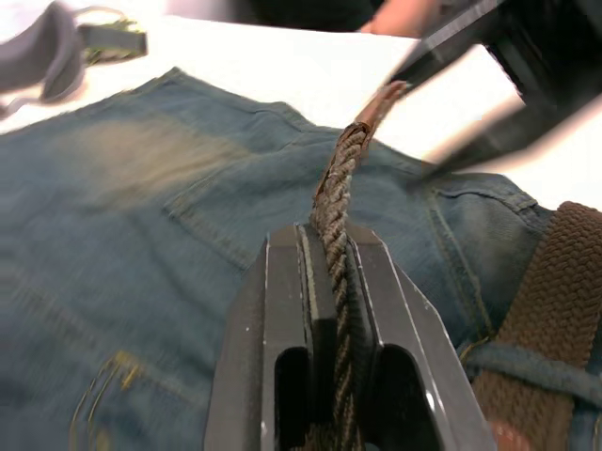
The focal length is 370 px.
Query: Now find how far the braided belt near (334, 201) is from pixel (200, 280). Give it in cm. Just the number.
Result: 16.2
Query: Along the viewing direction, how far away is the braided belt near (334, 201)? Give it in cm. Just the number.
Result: 7.9
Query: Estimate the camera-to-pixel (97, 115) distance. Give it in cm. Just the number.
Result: 37.8
